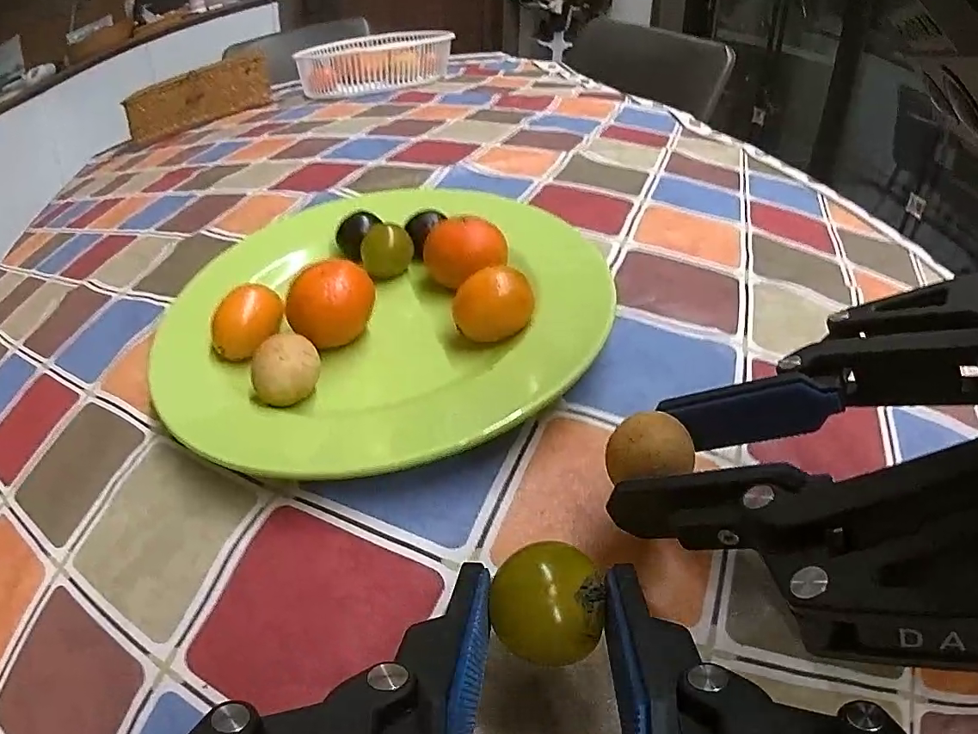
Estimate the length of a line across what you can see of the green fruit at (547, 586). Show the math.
Actual size ≈ 2.8 cm
Endpoints: (547, 541), (547, 665)
Size in pixels = 665 - 541 = 124 px
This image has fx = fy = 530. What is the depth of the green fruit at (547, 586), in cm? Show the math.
Depth = focal length * actual size / size in pixels = 530 * 2.8 / 124 = 12.0 cm
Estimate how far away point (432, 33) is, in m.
0.685
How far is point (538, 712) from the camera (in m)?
0.130
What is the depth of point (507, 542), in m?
0.164
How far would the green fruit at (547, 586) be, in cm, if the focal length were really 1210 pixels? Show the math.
Depth = focal length * actual size / size in pixels = 1210 * 2.8 / 124 = 27.3 cm
